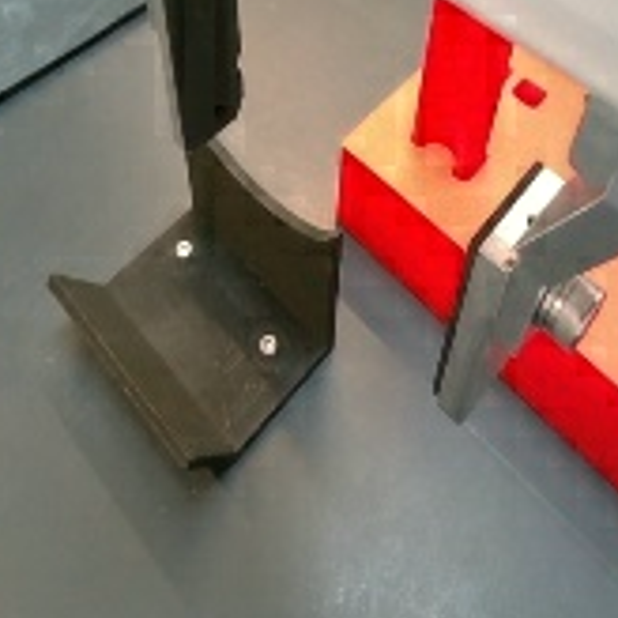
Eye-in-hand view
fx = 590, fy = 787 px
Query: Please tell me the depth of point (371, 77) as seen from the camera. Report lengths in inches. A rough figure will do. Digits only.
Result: 18
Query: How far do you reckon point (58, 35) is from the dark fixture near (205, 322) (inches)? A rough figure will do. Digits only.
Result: 9
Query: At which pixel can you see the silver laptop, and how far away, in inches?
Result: Not in the image
